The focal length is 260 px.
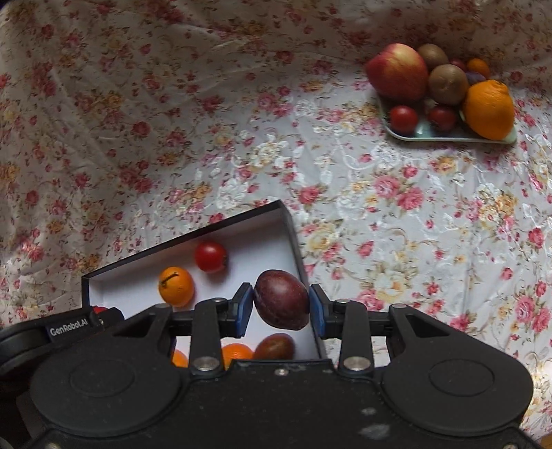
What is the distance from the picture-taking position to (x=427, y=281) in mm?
202

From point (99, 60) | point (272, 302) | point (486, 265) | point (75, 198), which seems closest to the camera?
point (272, 302)

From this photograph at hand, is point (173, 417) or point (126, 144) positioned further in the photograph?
point (126, 144)

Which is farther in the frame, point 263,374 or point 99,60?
point 99,60

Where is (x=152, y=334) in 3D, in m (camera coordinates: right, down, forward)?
(-0.039, 0.032, 0.065)

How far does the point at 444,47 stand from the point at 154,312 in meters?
0.417

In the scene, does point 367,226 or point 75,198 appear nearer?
point 367,226

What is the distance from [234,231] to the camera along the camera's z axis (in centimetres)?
25.8

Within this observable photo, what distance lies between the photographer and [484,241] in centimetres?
19.3

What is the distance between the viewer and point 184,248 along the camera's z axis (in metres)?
0.268

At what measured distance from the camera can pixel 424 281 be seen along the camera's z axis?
20.3 centimetres

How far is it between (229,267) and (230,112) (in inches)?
8.53

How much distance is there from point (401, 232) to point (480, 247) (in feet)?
0.278

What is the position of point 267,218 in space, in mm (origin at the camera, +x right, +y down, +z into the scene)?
(-15, -8, 247)

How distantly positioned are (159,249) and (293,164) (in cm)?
17.8

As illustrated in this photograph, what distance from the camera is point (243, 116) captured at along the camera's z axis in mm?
336

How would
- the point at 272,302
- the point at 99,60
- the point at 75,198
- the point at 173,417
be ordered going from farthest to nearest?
the point at 75,198
the point at 99,60
the point at 272,302
the point at 173,417

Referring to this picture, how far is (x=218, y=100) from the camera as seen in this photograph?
325mm

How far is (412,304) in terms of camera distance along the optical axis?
0.656ft

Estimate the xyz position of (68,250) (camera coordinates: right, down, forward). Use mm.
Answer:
(-349, 38, 310)

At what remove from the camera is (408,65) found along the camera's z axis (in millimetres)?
210

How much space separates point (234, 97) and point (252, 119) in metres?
0.043

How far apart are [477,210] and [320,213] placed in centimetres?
16.5
